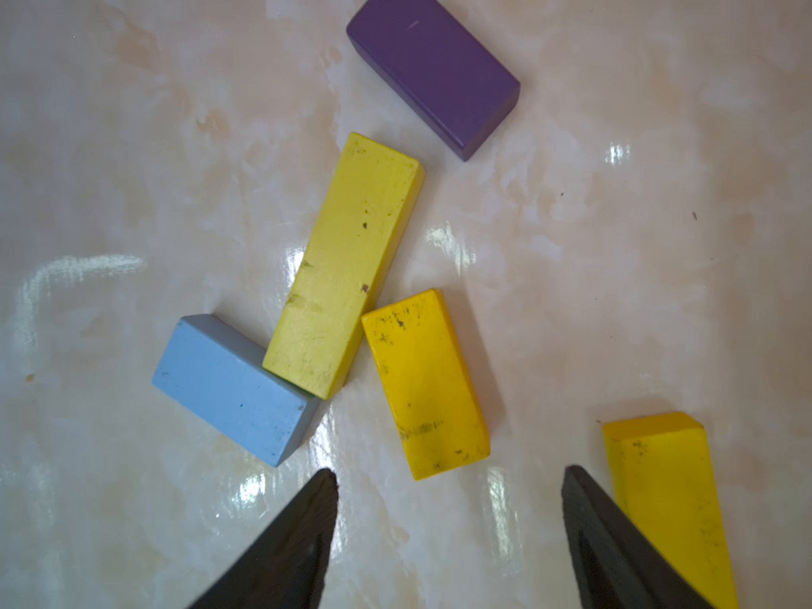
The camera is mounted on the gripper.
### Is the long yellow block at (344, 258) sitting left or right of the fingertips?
left

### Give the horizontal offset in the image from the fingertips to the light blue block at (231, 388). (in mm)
85 millimeters left

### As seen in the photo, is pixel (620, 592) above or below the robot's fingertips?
below

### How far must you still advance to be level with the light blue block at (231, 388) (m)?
0.043 meters

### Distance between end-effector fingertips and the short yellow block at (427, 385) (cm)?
3.7 centimeters

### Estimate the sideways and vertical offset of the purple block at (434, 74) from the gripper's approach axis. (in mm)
5 millimeters left, 100 millimeters up

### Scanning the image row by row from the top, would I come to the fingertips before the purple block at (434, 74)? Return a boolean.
false

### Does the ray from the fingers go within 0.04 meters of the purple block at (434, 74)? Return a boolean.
false

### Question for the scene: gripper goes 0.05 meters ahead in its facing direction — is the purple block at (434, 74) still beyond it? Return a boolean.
true

